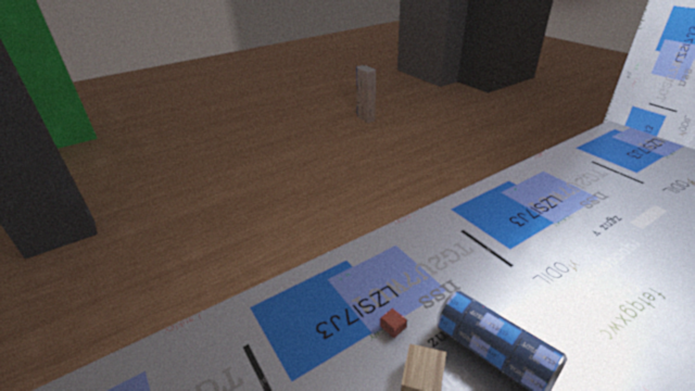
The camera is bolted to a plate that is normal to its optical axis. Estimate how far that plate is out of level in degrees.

55

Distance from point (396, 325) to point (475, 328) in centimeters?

9.2

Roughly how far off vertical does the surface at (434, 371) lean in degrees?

90

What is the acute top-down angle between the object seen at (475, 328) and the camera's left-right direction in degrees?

44

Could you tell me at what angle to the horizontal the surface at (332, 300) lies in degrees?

0

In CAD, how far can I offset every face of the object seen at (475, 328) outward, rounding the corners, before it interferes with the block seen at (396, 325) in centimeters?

3.5

